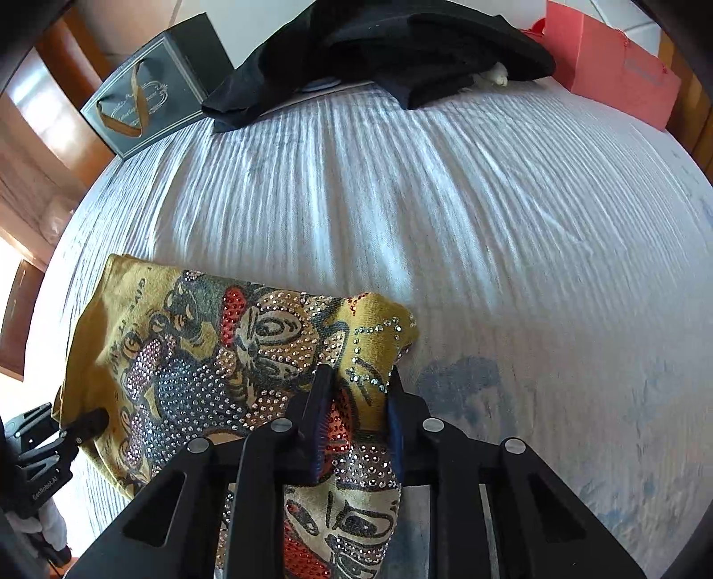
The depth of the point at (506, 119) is 7.2 inches.
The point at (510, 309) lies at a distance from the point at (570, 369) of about 1.9 inches.
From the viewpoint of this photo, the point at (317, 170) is 7.4 inches away.
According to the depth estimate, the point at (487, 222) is 5.7 inches from the camera.
